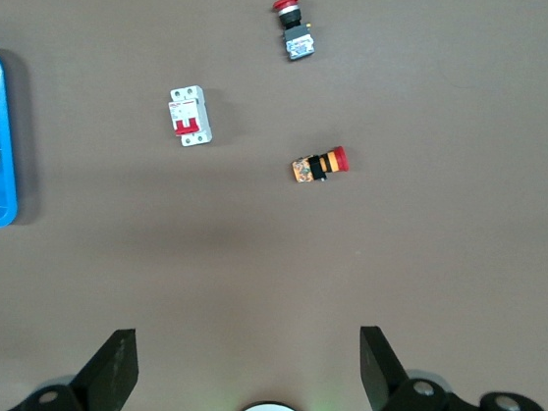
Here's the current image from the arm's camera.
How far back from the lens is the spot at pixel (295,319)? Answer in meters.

0.634 m

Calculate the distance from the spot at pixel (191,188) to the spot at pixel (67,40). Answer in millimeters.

275 mm

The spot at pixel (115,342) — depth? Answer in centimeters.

13.5 cm

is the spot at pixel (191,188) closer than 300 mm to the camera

no

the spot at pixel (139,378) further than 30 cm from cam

yes

